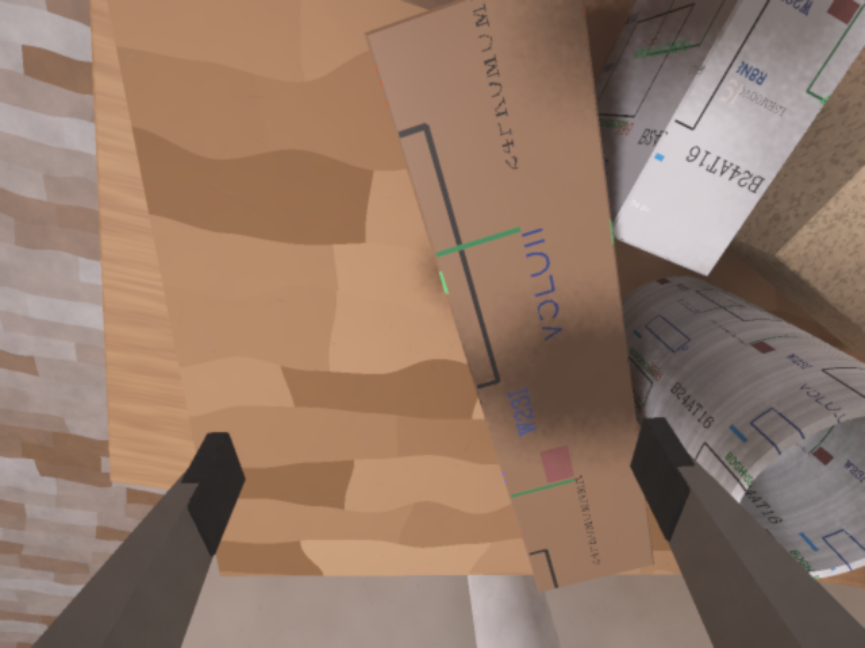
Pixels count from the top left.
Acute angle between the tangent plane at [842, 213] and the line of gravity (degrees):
90
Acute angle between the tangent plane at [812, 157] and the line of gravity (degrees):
0
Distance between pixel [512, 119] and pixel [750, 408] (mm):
122
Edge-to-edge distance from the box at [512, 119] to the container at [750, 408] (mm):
14
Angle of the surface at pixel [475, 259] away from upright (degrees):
90
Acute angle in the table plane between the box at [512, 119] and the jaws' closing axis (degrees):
75
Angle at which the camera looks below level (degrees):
64
